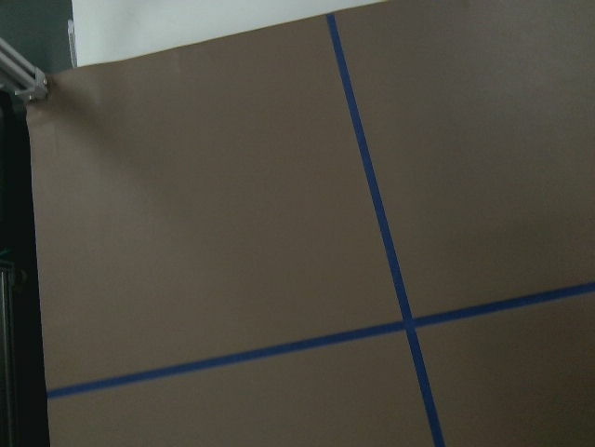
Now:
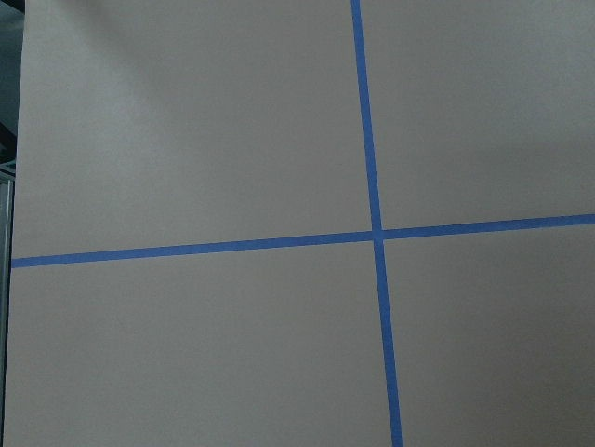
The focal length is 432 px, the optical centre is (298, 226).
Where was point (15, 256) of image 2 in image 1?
[50, 387]
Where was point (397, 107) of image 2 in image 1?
[409, 196]
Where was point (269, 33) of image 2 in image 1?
[275, 137]
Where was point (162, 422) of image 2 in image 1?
out of view
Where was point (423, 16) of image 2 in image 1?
[420, 105]
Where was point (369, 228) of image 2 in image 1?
[400, 318]
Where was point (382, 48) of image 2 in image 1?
[386, 141]
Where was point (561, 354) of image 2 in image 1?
out of view
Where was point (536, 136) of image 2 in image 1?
[544, 210]
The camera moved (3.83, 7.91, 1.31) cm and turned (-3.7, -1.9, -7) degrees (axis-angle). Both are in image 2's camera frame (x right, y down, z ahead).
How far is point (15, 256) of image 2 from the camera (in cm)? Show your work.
In image 1: (50, 387)
Lens distortion: small
Corrected for the turn = (50, 387) rotated by (3.7, 1.9, 7) degrees = (58, 324)
Disparity in y = 324 − 256 = 68 px
Pixels from centre = 324 − 226 = 98 px
Depth = (focal length × move down − pixels from centre × move ahead) ÷ disparity = (432 × 7.91 − 98 × 1.31) ÷ 68 = (3417.12 − 128.38) ÷ 68 = 3288.74 ÷ 68 = 48.4 cm
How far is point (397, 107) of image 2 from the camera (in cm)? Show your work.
In image 1: (409, 196)
Lens distortion: small
Corrected for the turn = (409, 196) rotated by (3.7, 1.9, 7) degrees = (430, 182)
Disparity in y = 182 − 107 = 75 px
Pixels from centre = 182 − 226 = -44 px
Depth = (focal length × move down − pixels from centre × move ahead) ÷ disparity = (432 × 7.91 − (-44) × 1.31) ÷ 75 = (3417.12 − (-57.64)) ÷ 75 = 3474.76 ÷ 75 = 46.3 cm
